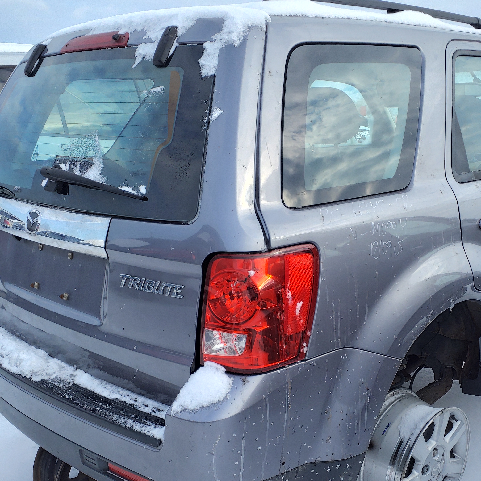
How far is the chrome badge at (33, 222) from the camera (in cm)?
170.0
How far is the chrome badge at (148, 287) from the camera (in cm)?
141.2
